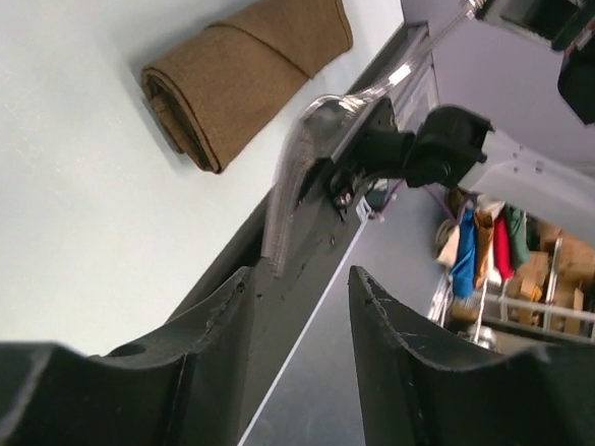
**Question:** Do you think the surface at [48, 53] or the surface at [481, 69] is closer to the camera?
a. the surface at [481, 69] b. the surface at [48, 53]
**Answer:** b.

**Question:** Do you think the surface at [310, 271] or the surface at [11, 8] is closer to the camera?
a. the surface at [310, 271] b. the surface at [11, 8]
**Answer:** b.

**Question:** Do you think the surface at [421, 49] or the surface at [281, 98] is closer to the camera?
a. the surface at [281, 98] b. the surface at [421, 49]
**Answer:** a.

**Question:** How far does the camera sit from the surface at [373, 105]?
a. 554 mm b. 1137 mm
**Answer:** a.

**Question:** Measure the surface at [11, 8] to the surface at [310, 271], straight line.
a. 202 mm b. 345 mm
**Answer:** b.

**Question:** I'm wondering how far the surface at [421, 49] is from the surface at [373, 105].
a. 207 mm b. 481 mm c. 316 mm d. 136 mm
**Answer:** a.

